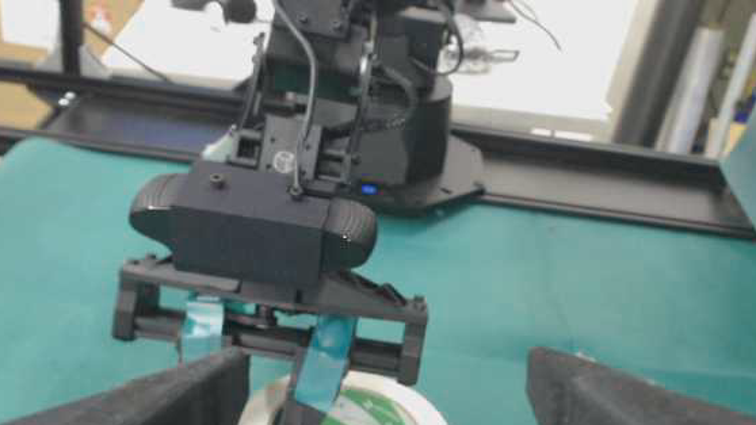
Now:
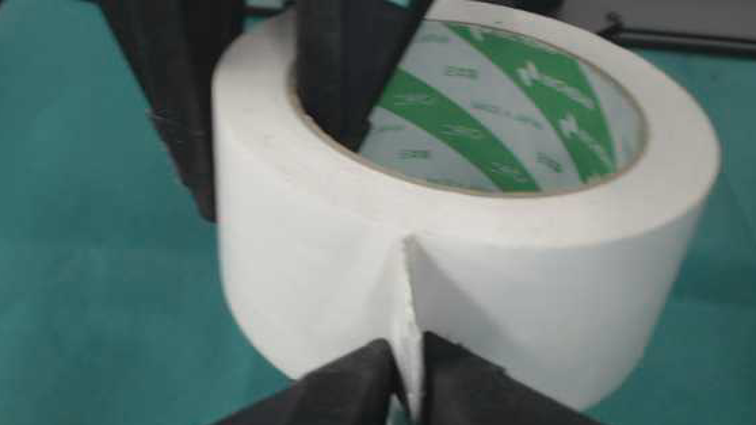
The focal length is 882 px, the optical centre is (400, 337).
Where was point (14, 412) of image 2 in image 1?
[29, 406]
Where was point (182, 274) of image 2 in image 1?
hidden
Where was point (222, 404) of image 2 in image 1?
hidden
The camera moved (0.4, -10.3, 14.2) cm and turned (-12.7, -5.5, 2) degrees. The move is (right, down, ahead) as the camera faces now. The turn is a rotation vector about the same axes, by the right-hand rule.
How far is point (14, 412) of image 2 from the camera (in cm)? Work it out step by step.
Same point in image 1: (29, 406)
Lens distortion: small
With the camera's turn undone = (29, 406) rotated by (12.7, 5.5, -2) degrees = (123, 222)
Shift in y = 222 - 412 = -190 px
Pixels from centre = 222 - 337 = -115 px
Depth = (focal length * move down - pixels from centre * move ahead) / shift = (882 * (-10.3) - (-115) * 14.2) / (-190) = (-9084.6 - (-1633)) / (-190) = -7451.6 / (-190) = 39.2 cm
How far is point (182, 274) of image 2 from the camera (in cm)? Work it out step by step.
Same point in image 1: hidden, so can't triangulate
Depth ≈ 45.5 cm
